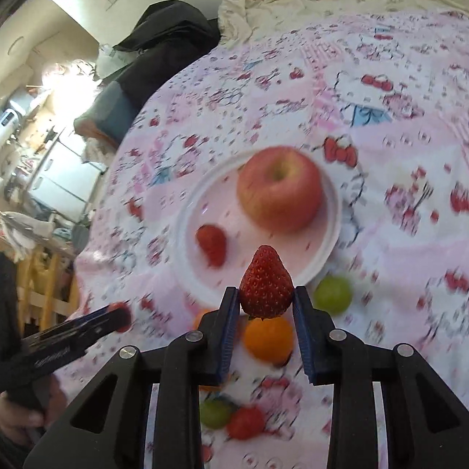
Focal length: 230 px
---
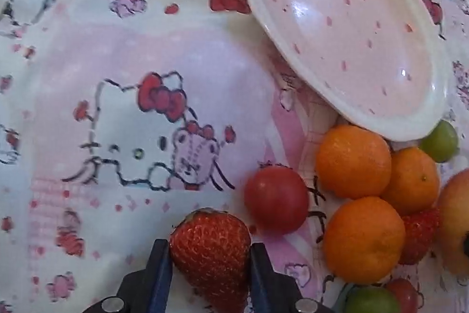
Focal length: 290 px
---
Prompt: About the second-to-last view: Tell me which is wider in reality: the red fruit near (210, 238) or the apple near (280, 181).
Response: The apple

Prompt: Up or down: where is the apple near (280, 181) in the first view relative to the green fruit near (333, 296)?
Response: Up

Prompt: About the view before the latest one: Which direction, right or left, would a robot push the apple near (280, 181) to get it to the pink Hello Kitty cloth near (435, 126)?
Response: Right

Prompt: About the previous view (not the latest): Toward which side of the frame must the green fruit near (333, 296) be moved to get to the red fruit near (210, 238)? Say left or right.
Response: Left

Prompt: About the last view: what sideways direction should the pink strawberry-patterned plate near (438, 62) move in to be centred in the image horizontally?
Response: Left

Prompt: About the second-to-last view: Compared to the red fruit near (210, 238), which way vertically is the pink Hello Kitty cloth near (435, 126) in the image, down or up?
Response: Up

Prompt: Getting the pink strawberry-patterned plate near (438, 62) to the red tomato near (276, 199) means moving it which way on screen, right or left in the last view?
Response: Left

